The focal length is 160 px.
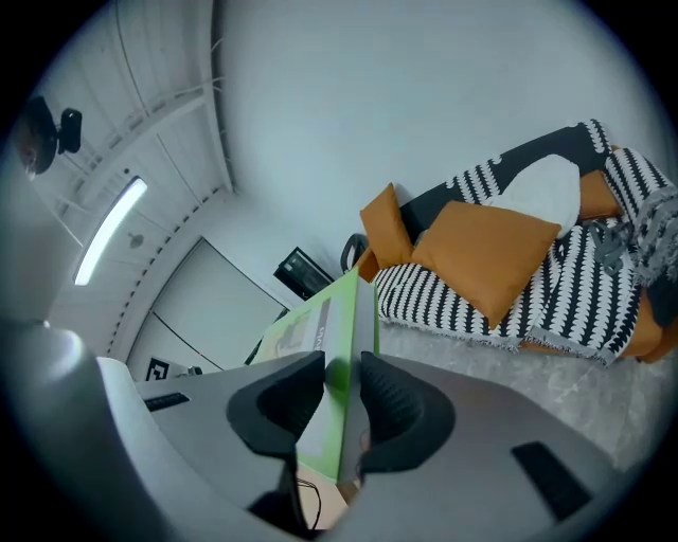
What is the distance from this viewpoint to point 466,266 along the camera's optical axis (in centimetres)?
49.9

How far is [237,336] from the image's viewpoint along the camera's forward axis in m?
2.657

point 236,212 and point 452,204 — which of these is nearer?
point 452,204

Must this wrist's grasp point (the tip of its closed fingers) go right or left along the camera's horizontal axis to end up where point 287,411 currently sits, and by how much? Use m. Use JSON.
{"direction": "left", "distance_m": 0.024}

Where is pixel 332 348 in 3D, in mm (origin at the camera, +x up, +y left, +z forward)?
(-58, 10, 118)

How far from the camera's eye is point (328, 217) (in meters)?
1.746

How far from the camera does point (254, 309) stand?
2851 millimetres

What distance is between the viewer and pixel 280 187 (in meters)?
1.763

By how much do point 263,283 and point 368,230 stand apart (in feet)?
7.722

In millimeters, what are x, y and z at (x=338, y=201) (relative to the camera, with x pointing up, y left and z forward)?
(692, 63, 1439)

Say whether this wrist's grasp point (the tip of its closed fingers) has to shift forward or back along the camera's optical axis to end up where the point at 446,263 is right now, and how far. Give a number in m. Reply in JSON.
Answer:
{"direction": "forward", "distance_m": 0.476}

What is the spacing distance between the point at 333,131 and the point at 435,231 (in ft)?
3.008

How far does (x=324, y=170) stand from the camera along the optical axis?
120.1 centimetres

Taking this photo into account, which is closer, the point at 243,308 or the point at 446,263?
the point at 446,263

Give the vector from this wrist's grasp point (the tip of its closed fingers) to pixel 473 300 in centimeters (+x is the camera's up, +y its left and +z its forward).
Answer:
(-3.3, -43.8, 34.8)

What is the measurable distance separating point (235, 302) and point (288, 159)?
8.749ft

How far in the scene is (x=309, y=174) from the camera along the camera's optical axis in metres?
1.320

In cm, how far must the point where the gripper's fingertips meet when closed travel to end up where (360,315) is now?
3.4

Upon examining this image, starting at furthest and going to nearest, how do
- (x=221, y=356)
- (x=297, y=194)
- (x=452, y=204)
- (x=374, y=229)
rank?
(x=221, y=356)
(x=297, y=194)
(x=374, y=229)
(x=452, y=204)

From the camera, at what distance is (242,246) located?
8.633ft

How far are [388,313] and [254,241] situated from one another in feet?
9.085

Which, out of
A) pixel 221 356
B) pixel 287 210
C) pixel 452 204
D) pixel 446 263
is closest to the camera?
pixel 446 263

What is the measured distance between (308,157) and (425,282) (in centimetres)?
131.1

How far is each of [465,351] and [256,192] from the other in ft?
10.165

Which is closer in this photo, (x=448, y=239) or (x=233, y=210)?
(x=448, y=239)

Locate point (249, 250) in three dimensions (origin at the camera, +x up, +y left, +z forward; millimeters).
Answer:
(448, 1761, 2682)

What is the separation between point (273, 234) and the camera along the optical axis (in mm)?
2831
